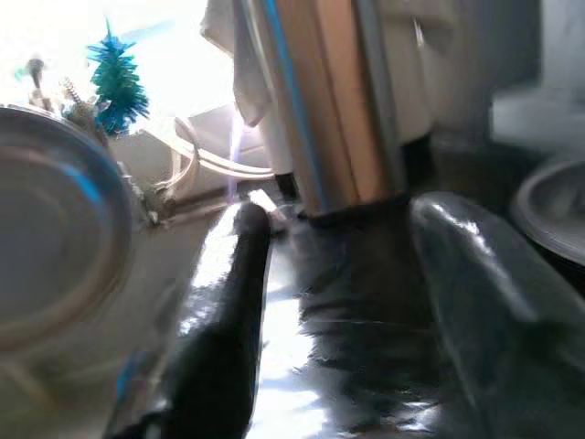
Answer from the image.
How much distance separates the camera from the surface at (101, 242)? Report lengths in centimetres. Answer: 27.5 cm
How far away does the surface at (129, 190) sit from the point where this was shot? Report lengths in centimetres. Answer: 27.4 cm
How long would a straight line from the surface at (129, 190) to the surface at (541, 117) be? Report lengths in centimetres. Answer: 42.7 cm
